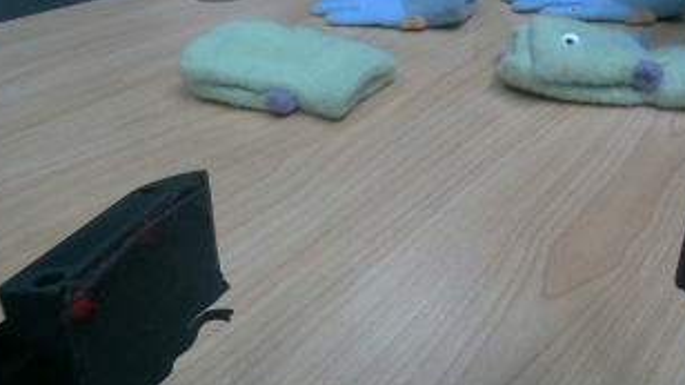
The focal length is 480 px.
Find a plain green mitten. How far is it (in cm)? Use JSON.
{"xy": [270, 67], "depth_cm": 26.3}
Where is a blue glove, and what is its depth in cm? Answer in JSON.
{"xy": [390, 3], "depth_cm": 37.3}
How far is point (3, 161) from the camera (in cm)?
23.0
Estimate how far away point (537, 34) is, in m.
0.277
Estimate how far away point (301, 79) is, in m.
0.256
